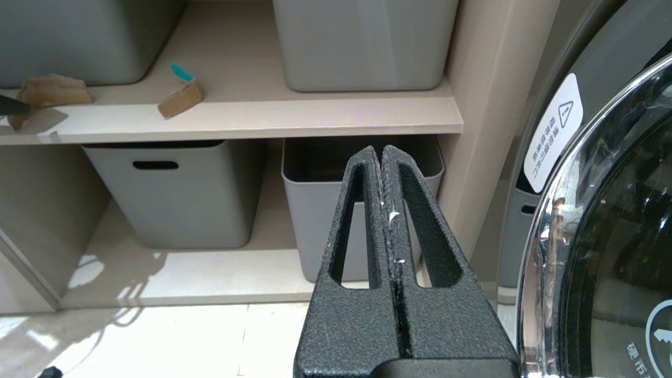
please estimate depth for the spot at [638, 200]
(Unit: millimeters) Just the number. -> 279
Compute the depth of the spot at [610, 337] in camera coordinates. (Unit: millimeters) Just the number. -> 319
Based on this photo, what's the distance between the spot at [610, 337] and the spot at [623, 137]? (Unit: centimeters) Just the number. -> 15.9
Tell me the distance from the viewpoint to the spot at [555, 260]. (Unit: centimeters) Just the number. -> 34.0
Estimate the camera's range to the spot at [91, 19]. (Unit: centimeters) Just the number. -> 52.3
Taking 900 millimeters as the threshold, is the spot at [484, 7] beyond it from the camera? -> no
